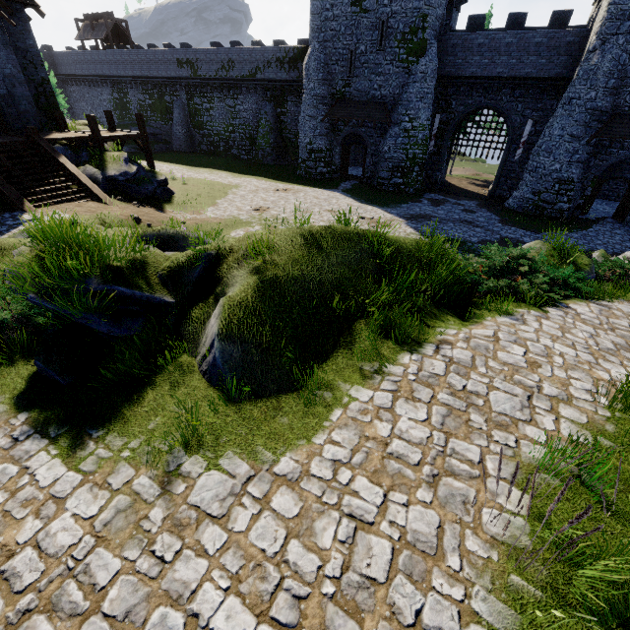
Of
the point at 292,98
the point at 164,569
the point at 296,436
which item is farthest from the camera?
the point at 292,98

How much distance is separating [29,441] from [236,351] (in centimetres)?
281

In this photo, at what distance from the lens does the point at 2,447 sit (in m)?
3.99

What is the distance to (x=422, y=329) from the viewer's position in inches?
211

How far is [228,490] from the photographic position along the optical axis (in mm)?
3463

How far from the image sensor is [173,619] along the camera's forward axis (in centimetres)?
259

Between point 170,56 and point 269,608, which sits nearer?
point 269,608

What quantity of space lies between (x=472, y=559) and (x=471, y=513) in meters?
0.42

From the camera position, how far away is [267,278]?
215 inches

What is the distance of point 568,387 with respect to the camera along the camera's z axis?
15.3 feet

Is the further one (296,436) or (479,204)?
(479,204)

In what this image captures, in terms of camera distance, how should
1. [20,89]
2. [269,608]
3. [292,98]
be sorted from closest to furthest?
1. [269,608]
2. [20,89]
3. [292,98]

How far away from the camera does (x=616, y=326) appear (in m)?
6.95

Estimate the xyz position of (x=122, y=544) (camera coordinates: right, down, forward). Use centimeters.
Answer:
(-186, 222, 305)

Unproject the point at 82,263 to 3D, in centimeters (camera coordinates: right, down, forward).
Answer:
(-358, -79, 484)

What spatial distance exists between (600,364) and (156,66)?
50.1 meters

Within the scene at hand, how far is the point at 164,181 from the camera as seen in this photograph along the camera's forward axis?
2145cm

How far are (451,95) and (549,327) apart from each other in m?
28.0

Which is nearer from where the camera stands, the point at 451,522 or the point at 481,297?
the point at 451,522

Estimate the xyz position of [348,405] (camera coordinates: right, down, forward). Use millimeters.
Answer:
(472, 1252, 4379)

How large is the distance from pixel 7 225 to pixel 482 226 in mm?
24300

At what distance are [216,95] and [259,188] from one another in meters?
19.6

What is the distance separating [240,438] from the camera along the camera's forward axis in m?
4.00
